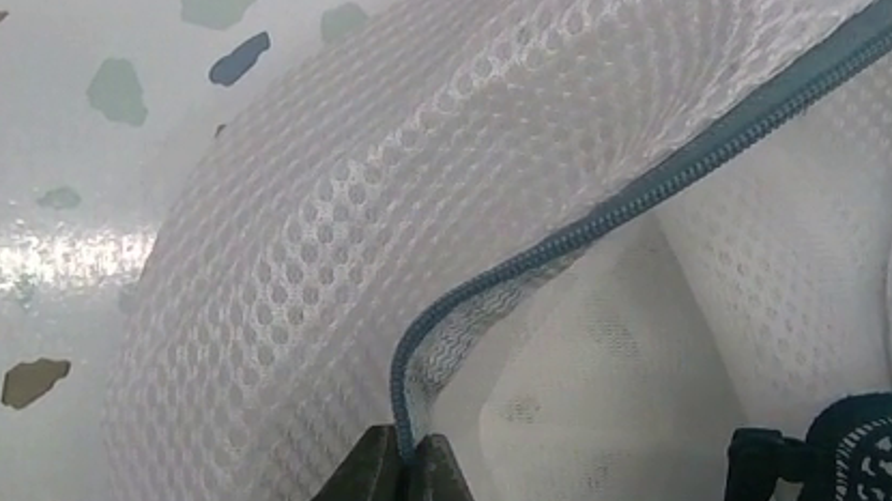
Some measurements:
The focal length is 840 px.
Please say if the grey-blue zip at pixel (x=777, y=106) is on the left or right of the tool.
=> Right.
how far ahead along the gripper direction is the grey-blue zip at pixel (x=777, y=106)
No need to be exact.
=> Approx. 3 cm.
